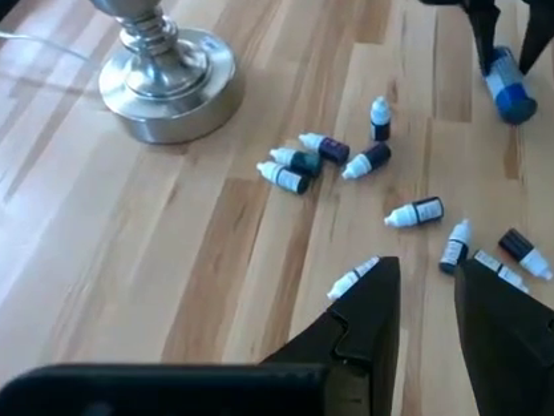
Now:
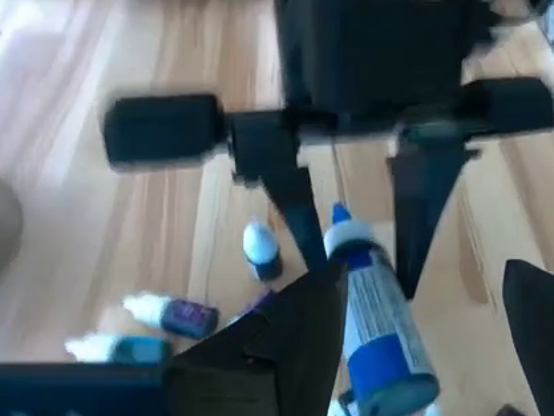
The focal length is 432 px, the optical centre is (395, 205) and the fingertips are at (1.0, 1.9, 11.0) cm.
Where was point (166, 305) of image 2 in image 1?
[322, 140]
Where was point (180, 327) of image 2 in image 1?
[328, 153]
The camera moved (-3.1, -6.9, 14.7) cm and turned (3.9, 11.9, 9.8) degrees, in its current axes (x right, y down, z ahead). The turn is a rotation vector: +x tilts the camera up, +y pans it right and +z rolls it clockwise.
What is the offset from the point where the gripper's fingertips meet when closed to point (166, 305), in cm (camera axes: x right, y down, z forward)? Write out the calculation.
In image 1: (322, 140)
Lens distortion: small
Without the rotation = (322, 140) rotated by (-3.9, -11.9, -9.8) degrees = (218, 189)
Disparity in y = 189 - 305 = -116 px
Pixels from centre = 189 - 205 = -16 px
Depth = (focal length × move down - pixels from centre × move ahead) / disparity = (432 × (-6.9) - (-16) × 14.7) / (-116) = (-2980.8 - (-235.2)) / (-116) = -2745.6 / (-116) = 23.7 cm
Right of the camera = (x - centre x) × depth / focal length = (166 - 395) × 23.7 / 432 = -12.6 cm
Down from the camera = (y - centre y) × depth / focal length = (305 - 205) × 23.7 / 432 = 5.5 cm
From the fingertips = (right, down, depth) - fingertips = (-12.6, 5.5, 23.7) - (1.0, 1.9, 11.0) = (-13.6, 3.6, 12.7) cm
If I closed now, would that point be between the fingertips? no
